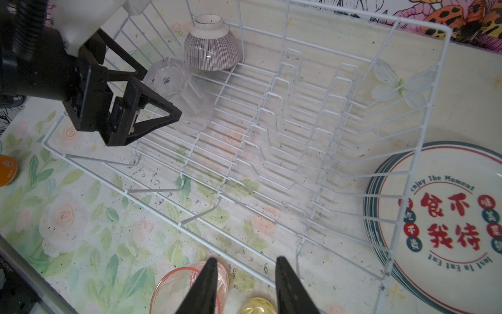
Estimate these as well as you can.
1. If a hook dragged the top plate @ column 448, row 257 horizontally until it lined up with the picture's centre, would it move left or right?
left
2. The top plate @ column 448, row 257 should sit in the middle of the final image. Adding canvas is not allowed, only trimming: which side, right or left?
left
